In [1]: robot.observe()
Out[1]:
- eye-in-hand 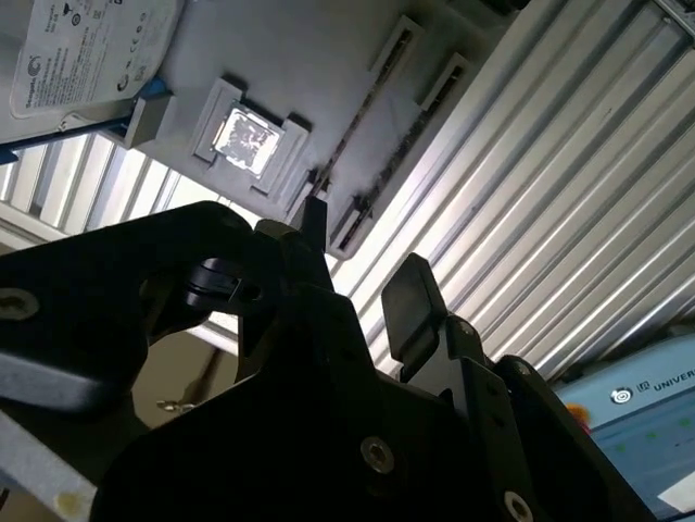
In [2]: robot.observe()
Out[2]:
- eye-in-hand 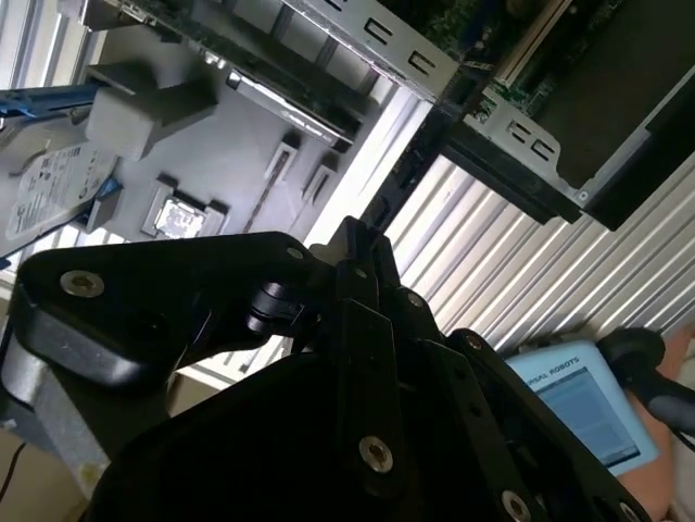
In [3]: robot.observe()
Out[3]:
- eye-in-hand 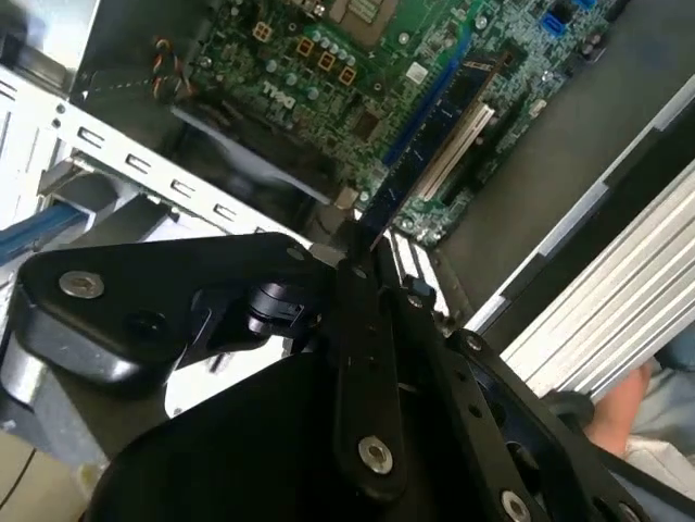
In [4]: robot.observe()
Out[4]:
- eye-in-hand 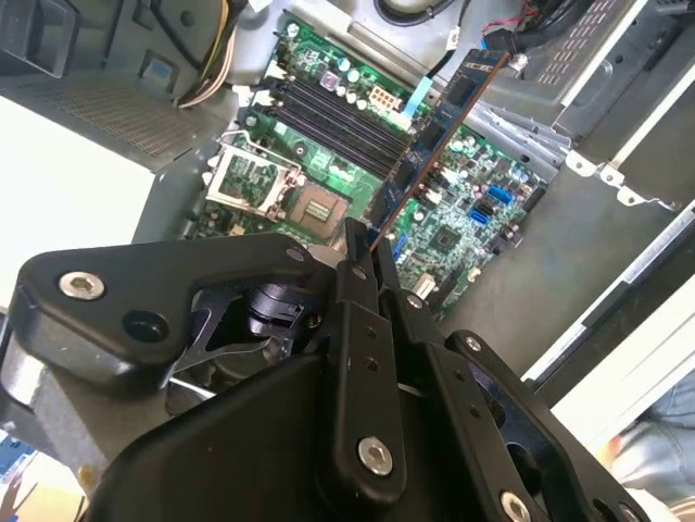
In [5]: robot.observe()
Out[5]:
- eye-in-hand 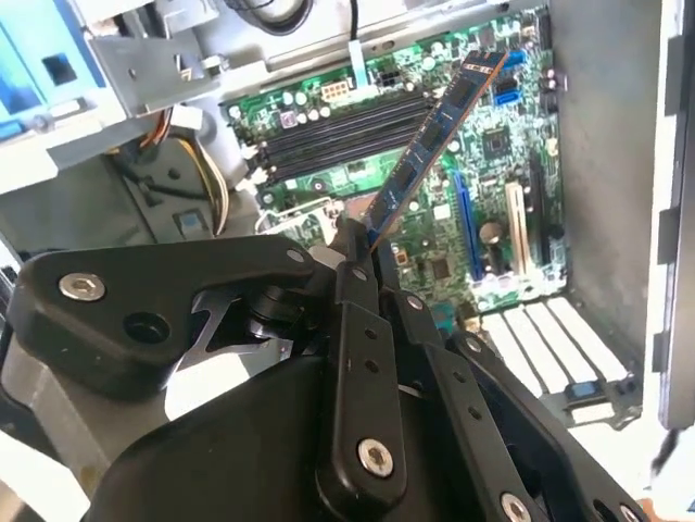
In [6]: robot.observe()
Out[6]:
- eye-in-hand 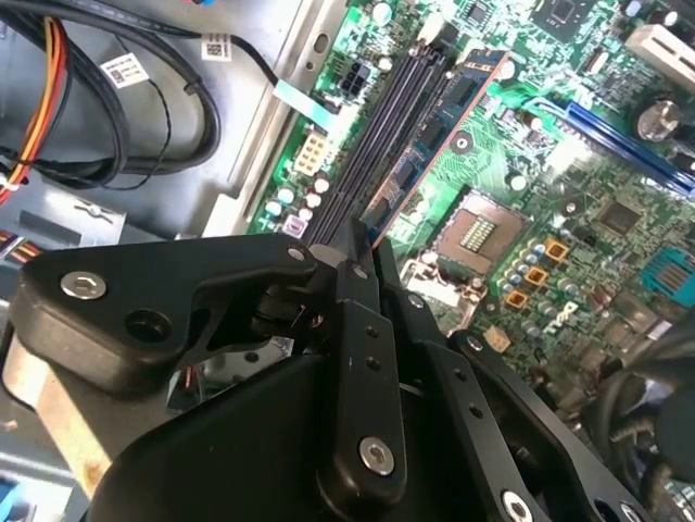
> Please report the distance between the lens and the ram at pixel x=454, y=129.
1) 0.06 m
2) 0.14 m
2)
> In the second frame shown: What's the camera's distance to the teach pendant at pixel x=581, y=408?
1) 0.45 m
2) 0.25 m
1)
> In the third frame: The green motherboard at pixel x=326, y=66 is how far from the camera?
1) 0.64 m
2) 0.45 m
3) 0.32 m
3)
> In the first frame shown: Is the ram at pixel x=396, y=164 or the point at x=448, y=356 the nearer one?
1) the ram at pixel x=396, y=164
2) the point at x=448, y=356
2)
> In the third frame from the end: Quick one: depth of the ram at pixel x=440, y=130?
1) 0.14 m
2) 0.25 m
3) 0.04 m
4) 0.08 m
1)
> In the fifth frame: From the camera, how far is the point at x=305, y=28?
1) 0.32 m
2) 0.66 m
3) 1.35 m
1)
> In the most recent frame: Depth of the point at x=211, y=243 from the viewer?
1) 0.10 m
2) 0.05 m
1)
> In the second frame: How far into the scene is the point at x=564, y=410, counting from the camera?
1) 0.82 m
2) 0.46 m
2)
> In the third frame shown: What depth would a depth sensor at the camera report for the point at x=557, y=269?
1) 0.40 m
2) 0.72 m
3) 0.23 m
3)
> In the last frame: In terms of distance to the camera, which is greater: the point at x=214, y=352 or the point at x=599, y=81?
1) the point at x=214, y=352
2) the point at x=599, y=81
2)
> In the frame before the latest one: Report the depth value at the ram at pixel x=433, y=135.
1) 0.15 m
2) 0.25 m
1)
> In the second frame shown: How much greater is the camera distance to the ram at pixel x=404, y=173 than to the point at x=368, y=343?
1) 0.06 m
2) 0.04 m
1)
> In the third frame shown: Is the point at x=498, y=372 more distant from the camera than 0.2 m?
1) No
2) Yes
1)
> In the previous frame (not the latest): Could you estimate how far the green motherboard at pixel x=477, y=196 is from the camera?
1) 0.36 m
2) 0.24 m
1)
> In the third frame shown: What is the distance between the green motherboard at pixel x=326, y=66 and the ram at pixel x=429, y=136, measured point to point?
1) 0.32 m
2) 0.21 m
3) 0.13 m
2)
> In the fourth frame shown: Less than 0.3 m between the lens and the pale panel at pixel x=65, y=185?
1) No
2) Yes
2)
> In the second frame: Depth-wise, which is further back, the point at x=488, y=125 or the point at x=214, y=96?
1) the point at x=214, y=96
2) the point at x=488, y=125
1)
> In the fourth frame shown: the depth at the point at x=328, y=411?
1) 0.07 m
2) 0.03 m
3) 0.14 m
1)
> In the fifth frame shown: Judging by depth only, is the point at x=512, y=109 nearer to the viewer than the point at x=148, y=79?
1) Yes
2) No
2)
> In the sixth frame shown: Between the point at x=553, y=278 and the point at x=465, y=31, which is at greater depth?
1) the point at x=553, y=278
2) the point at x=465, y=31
1)
